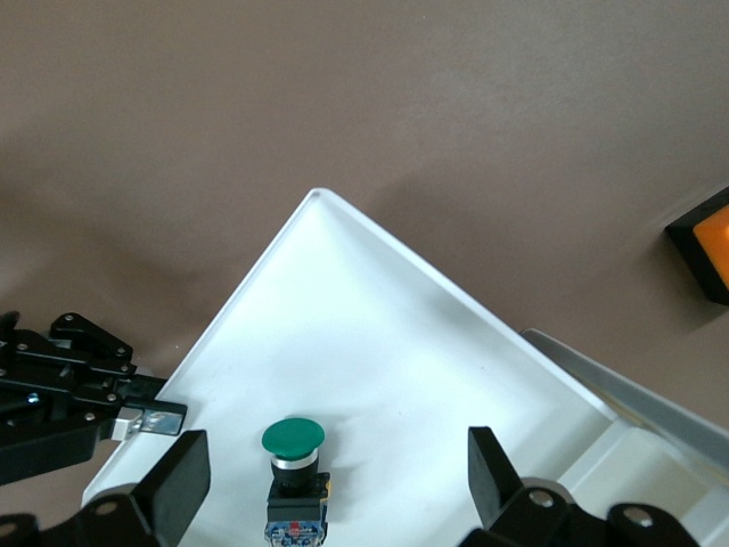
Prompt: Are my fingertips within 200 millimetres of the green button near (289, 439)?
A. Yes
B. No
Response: A. Yes

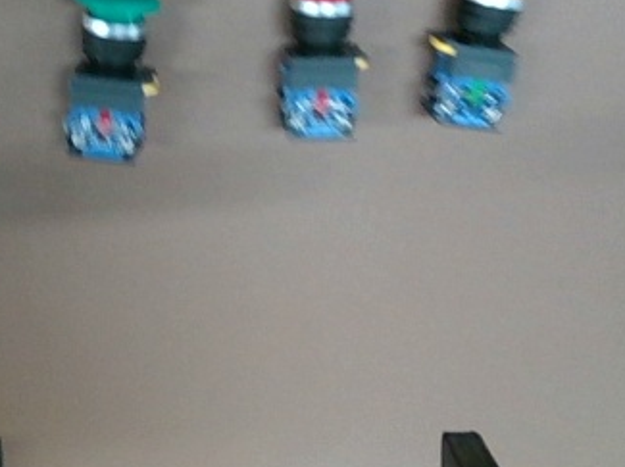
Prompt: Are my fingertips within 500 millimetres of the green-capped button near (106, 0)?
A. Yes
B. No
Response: A. Yes

